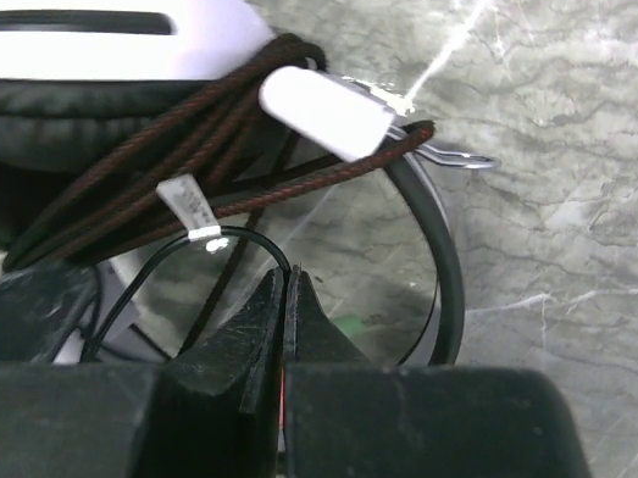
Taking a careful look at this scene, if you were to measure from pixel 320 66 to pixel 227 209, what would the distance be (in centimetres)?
5.9

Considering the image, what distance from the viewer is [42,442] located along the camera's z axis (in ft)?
0.100

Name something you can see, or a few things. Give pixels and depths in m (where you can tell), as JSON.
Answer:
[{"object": "thin black wire", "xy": [250, 233]}, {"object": "small white tag", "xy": [192, 207], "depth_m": 0.135}]

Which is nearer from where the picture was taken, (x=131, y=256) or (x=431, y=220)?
(x=431, y=220)

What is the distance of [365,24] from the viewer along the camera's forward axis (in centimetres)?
18.0

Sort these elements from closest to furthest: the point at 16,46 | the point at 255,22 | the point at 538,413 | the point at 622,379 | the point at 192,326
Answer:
the point at 538,413 → the point at 16,46 → the point at 255,22 → the point at 622,379 → the point at 192,326

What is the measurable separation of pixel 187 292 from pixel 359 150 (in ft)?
0.411

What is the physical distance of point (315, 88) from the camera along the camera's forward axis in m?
0.129

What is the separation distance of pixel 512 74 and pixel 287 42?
81mm

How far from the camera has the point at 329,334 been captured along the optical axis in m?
0.093

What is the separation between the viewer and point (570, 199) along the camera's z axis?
166 millimetres

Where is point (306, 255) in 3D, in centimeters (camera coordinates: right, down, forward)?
(-0.5, 0.7, 19.9)

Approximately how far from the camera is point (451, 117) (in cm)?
17.5

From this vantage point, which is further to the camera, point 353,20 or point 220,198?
point 353,20

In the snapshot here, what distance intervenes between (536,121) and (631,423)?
0.359 feet

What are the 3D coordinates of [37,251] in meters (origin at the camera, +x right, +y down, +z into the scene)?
(-0.087, 0.004, 0.144)

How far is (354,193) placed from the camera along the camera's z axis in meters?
0.189

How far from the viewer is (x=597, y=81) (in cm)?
16.0
